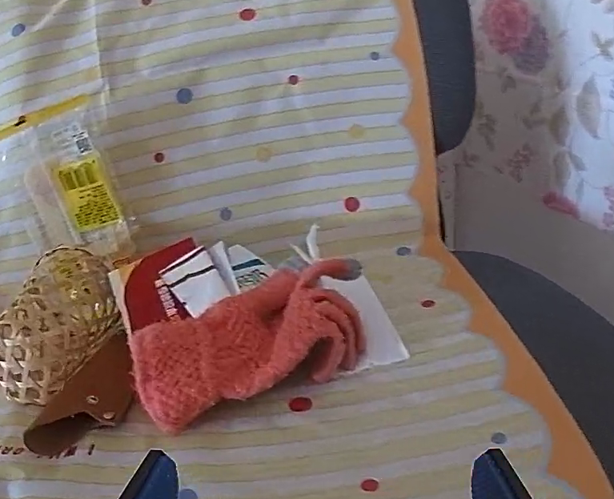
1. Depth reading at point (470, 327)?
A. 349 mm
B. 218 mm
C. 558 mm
A
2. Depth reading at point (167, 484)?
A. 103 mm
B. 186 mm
A
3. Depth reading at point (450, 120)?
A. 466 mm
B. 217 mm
A
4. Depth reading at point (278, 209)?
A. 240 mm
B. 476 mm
B
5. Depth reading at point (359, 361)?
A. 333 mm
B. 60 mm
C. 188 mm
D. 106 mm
A
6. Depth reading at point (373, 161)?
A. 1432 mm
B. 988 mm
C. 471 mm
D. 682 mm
C
